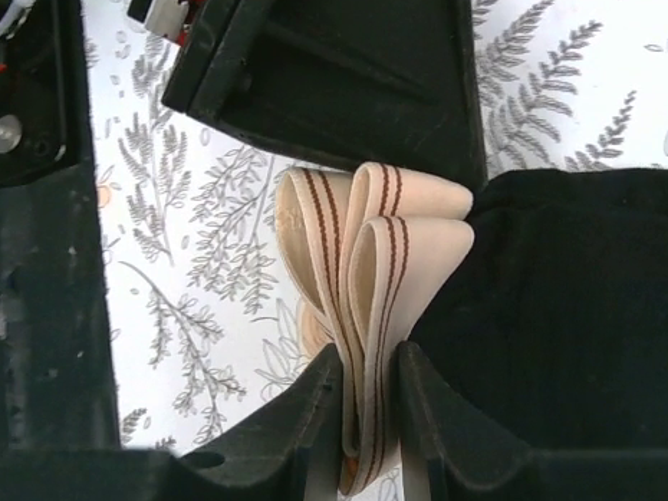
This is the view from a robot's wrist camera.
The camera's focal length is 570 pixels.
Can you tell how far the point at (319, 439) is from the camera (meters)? 0.093 m
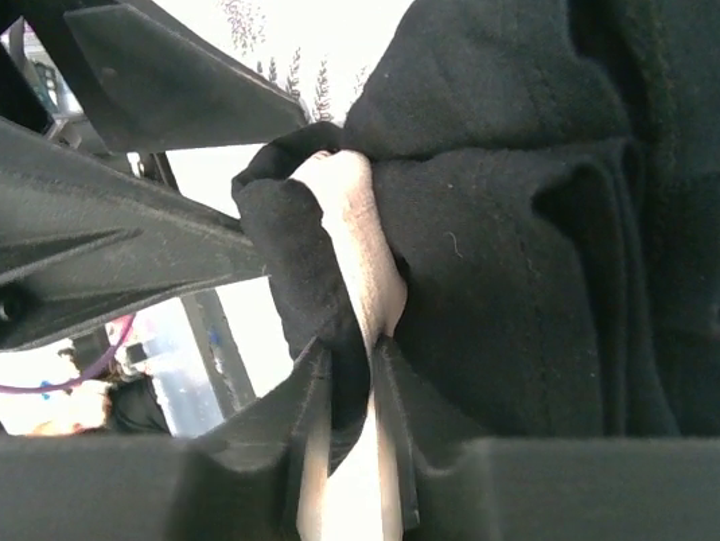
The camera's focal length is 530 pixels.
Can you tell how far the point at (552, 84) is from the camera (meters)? 0.088 m
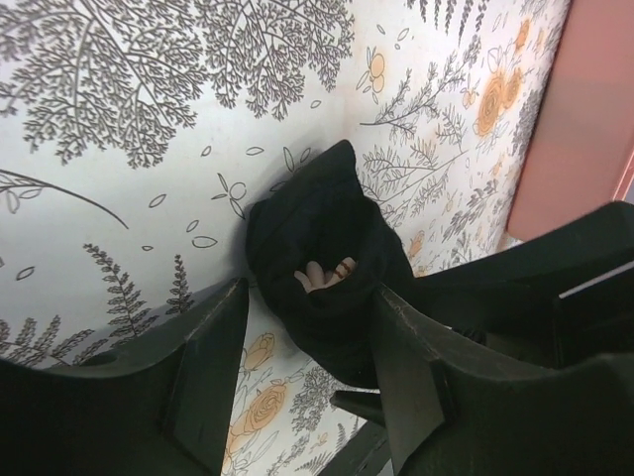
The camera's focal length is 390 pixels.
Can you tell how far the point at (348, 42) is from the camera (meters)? 0.149 m
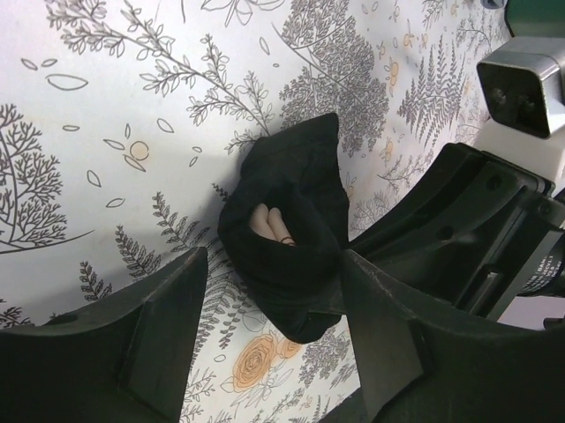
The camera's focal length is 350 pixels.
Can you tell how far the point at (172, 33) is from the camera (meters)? 0.126 m
